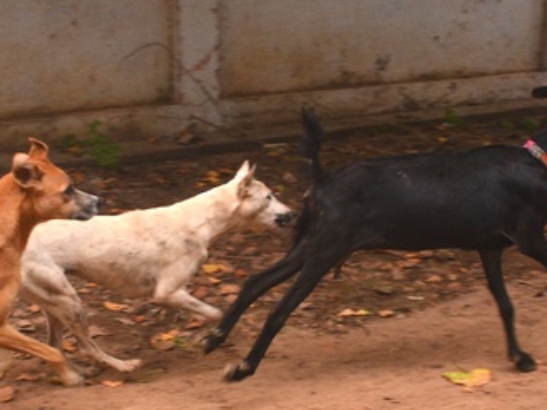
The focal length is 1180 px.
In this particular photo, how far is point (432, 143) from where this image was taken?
11.4 meters

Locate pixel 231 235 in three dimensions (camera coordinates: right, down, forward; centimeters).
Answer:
(-32, 23, 898)

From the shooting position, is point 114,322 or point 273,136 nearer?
point 114,322

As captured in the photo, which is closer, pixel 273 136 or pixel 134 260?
pixel 134 260

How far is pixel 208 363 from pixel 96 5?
4276 mm

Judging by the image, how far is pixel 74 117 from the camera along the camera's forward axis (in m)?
10.2

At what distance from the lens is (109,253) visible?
267 inches

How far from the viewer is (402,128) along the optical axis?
1165 centimetres

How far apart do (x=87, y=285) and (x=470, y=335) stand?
259 cm

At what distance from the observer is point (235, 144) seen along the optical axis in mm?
10677

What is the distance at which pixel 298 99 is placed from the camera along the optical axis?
37.8 ft

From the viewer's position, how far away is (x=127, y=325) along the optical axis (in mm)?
7649

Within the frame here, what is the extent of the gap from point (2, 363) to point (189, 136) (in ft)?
14.5

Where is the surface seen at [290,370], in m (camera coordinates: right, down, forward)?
(0.10, 0.99, 7.07)

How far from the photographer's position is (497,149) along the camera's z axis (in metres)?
7.18

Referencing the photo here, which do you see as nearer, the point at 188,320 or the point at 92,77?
the point at 188,320

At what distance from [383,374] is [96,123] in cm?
420

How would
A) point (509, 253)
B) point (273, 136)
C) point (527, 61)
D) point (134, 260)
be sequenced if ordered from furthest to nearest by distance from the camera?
point (527, 61) > point (273, 136) > point (509, 253) > point (134, 260)

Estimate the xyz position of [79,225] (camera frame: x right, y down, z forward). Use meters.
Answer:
(-1.14, 0.12, 6.84)

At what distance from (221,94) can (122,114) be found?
106cm

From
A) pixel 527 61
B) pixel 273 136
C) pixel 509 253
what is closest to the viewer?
pixel 509 253

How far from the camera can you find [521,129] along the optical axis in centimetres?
1204

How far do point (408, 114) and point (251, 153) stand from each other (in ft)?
7.26
